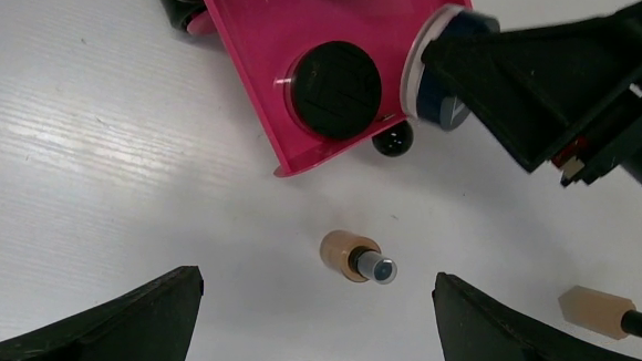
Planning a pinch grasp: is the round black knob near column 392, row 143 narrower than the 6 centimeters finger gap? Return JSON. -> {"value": true}
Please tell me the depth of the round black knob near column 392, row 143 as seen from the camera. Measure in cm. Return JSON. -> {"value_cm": 31}
